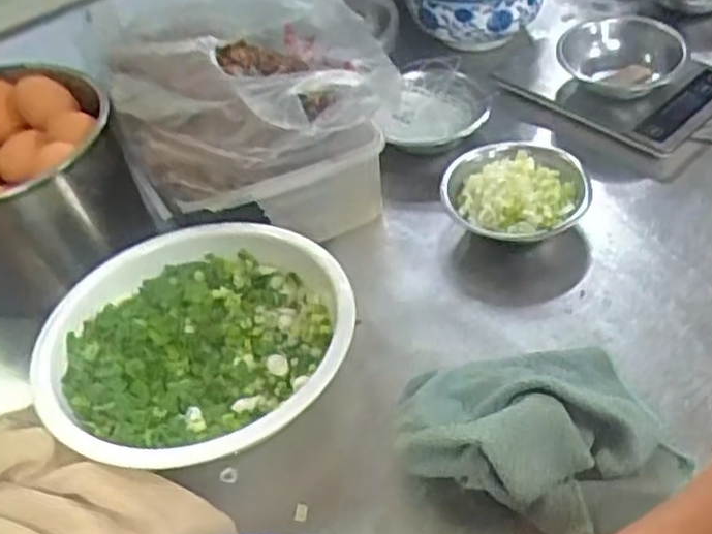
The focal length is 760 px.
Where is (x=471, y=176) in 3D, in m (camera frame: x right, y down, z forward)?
(0.107, -0.081, 0.696)

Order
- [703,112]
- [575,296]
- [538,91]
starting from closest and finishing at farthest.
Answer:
[575,296]
[703,112]
[538,91]

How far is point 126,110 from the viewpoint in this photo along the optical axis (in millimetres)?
694

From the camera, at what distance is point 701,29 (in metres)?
0.89

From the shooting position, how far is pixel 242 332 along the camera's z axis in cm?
61.9

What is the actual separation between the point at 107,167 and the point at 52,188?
0.05 m

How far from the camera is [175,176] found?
0.68 metres

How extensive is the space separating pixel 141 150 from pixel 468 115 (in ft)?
1.02

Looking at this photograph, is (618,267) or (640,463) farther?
(618,267)

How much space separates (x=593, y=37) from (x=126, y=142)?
0.49 meters

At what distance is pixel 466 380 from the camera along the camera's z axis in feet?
1.68

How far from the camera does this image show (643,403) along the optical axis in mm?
523

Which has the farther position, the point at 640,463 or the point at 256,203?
the point at 256,203

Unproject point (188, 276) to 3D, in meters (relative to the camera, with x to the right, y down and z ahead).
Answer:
(-0.130, 0.011, 0.654)

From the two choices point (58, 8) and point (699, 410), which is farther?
point (58, 8)

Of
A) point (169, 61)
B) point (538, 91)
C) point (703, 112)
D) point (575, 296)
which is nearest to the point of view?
point (575, 296)

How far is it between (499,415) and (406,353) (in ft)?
0.48

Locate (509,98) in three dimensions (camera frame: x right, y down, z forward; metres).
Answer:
(0.169, -0.180, 0.830)

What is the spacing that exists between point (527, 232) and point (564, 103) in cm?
22.2

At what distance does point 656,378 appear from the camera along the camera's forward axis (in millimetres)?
541

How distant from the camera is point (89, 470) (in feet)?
1.66

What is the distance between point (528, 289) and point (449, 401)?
0.17 m

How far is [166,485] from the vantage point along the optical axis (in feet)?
1.66
